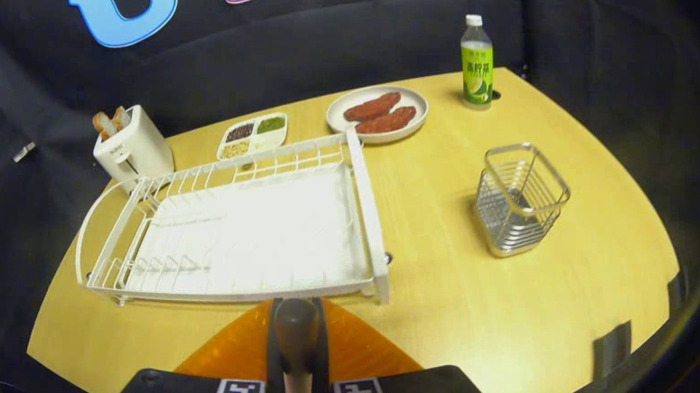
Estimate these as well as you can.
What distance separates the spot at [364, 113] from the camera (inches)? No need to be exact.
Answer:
21 inches
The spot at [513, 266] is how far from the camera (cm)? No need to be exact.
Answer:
28 centimetres
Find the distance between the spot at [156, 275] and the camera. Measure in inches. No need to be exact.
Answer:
14 inches
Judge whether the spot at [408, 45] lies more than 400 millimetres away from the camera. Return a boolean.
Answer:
true
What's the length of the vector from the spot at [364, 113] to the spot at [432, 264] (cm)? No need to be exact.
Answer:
36 centimetres
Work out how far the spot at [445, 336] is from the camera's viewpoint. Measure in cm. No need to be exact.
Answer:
24 centimetres
